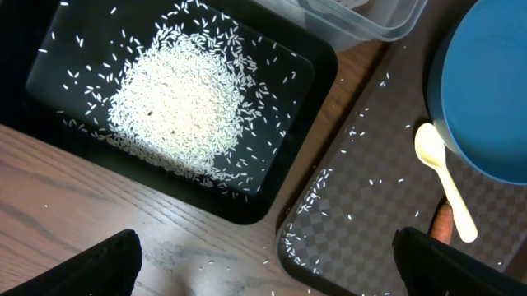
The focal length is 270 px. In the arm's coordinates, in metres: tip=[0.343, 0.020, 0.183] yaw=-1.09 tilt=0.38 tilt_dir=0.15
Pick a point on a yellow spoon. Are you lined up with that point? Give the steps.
Yellow spoon: at (431, 152)
Going straight down, the gripper lands at: (241, 163)
Error right in the picture ≈ 0.208 m
Error up in the picture ≈ 0.011 m
Picture right, in the arm's axes = (cos(yaw), sin(yaw)) = (cos(-1.09), sin(-1.09)) = (0.462, -0.887)
Picture up, in the arm's axes = (-sin(yaw), cos(yaw)) = (0.887, 0.462)
Move = error right · picture right + error up · picture up = 0.208 · (0.462, -0.887) + 0.011 · (0.887, 0.462) = (0.106, -0.179) m
New position = tip + move = (0.343, 0.020) + (0.106, -0.179) = (0.449, -0.159) m
Distance to move = √(0.106² + (-0.179)²) = 0.208 m
Lined up (within 0.02 m)? 0.208 ≥ 0.02, so no
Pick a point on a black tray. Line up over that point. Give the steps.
Black tray: at (30, 16)
Going straight down, the gripper lands at: (241, 163)
Error right in the picture ≈ -0.184 m
Error up in the picture ≈ 0.132 m
Picture right, in the arm's axes = (cos(yaw), sin(yaw)) = (cos(-1.09), sin(-1.09)) = (0.462, -0.887)
Picture up, in the arm's axes = (-sin(yaw), cos(yaw)) = (0.887, 0.462)
Move = error right · picture right + error up · picture up = -0.184 · (0.462, -0.887) + 0.132 · (0.887, 0.462) = (0.032, 0.224) m
New position = tip + move = (0.343, 0.020) + (0.032, 0.224) = (0.375, 0.244) m
Distance to move = √(0.032² + 0.224²) = 0.226 m
Lined up to begin with (within 0.02 m)? 0.226 ≥ 0.02, so no
